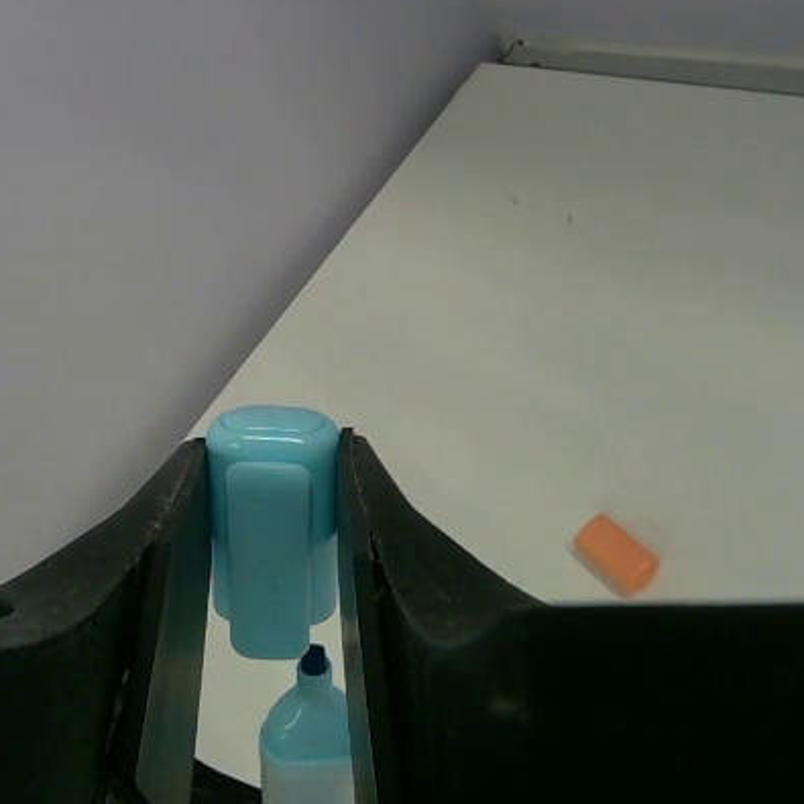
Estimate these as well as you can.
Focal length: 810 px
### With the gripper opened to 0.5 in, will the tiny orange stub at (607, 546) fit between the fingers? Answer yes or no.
No.

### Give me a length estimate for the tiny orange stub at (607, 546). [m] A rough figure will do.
Looks like 0.04 m.

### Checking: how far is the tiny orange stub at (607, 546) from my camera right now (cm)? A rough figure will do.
Its depth is about 41 cm.

